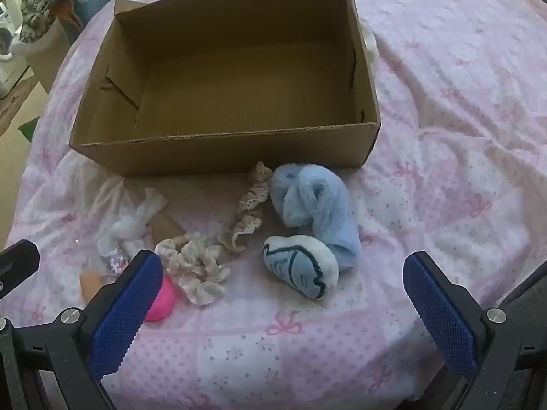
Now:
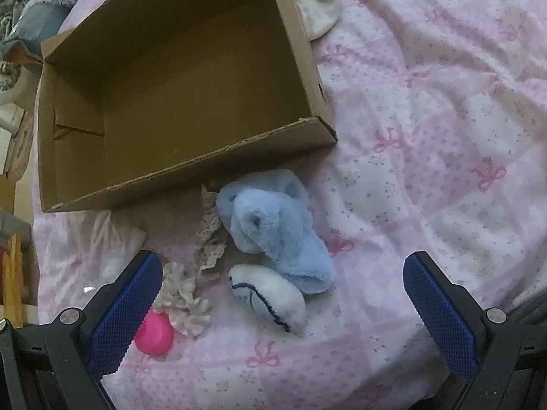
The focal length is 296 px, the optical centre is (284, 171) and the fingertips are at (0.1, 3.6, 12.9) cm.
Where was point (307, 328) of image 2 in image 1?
[331, 300]
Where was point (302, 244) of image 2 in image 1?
[344, 222]
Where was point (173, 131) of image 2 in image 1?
[216, 123]
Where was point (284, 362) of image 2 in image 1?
[307, 330]
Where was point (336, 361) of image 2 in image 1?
[356, 332]
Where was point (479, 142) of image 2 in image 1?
[473, 182]
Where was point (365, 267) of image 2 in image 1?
[382, 257]
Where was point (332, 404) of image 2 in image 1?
[344, 379]
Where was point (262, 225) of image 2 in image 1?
[324, 193]
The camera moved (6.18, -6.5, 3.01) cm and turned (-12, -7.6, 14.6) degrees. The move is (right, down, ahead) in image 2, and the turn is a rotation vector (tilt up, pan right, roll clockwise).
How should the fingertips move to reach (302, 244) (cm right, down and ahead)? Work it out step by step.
In image 1: (344, 222)
Lens distortion: small
Corrected for the turn = (344, 222) rotated by (12, 7.6, -14.6) degrees = (389, 139)
Parallax in y = 139 - 244 = -105 px
Pixels from centre = 139 - 171 = -32 px
Depth = (focal length * move down - pixels from centre * move ahead) / parallax = (296 * (-6.5) - (-32) * 3.01) / (-105) = (-1924 - (-96.32)) / (-105) = -1827.68 / (-105) = 17.4 cm
Right of the camera = (x - centre x) * depth / focal length = (302 - 284) * 17.4 / 296 = 1.1 cm
Down from the camera = (y - centre y) * depth / focal length = (244 - 171) * 17.4 / 296 = 4.3 cm
Offset = (right, down, depth) - fingertips = (1.1, 4.3, 17.4) - (0.1, 3.6, 12.9) = (1.0, 0.7, 4.5) cm
Would the fingertips close on that exact spot? no
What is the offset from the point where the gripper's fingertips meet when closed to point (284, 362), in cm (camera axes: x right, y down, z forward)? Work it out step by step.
In image 1: (307, 330)
Lens distortion: too large to triangulate
Depth by eye: about 16.3 cm
Right of the camera: about 0.0 cm
Down from the camera: about 12.5 cm
Offset = (right, down, depth) - fingertips = (0.0, 12.5, 16.3) - (0.1, 3.6, 12.9) = (-0.1, 8.9, 3.4) cm
Would the fingertips close on that exact spot? no
